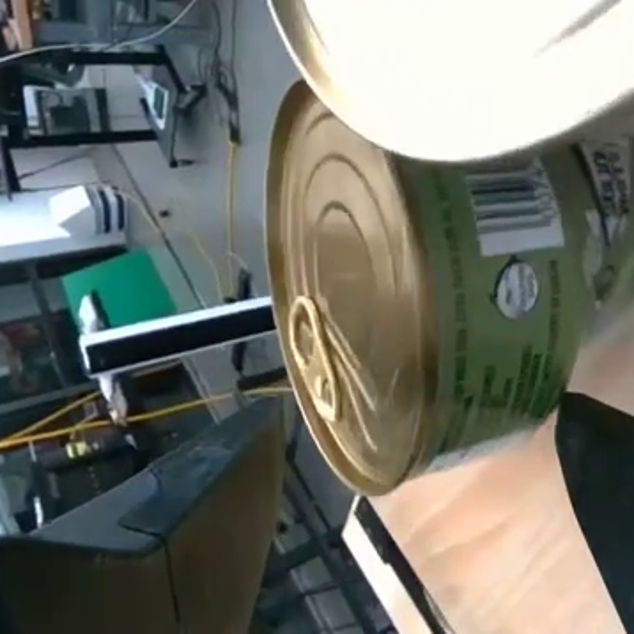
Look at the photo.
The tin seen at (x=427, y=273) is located 1.2 in from the end effector's fingertips.
